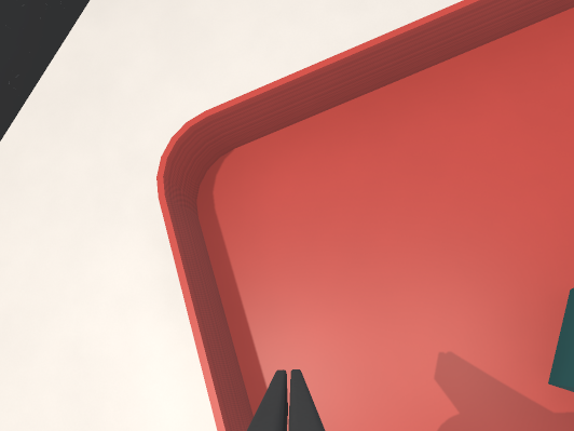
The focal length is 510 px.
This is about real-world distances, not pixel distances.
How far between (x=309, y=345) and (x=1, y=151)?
0.225 meters

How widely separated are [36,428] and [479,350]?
0.729ft

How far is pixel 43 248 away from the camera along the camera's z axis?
0.953ft

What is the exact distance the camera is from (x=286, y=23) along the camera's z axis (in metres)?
0.293

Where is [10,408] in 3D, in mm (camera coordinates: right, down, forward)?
(-144, 101, 268)

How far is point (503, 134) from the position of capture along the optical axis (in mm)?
241

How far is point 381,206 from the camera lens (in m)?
0.246

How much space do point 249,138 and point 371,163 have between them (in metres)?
0.066

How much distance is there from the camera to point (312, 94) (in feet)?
0.820

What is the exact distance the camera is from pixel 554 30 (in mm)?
249

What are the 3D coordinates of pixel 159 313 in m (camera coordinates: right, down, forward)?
(-0.066, 0.051, 0.262)

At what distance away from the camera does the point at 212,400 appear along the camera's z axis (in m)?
0.202

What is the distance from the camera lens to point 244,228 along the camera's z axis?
10.25 inches

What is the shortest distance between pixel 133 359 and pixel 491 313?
17.5cm

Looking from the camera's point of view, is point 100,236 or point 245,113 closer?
point 245,113

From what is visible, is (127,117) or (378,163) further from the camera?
(127,117)
